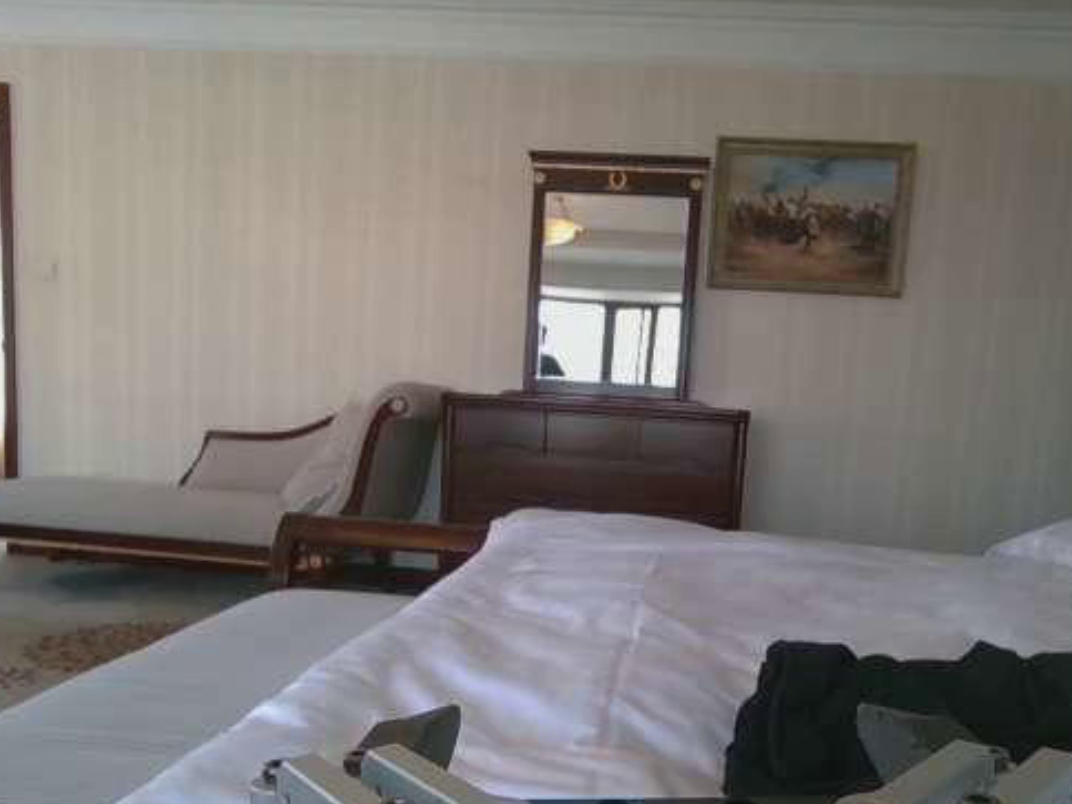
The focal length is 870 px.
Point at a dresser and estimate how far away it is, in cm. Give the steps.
Position in the image: (523, 450)
Endpoints: (444, 457), (745, 462)
Span in pixels = √((745 - 444)² + (462 - 457)²) = 301 px
Physical span ≈ 112.1 cm
Distance = focal length × physical span / span in pixels = 870 × 112.1 / 301 = 324.0 cm
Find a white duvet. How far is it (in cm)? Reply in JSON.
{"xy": [596, 643], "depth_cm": 85.7}
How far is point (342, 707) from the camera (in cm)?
66.4
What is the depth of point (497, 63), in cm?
354.0
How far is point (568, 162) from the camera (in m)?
3.475
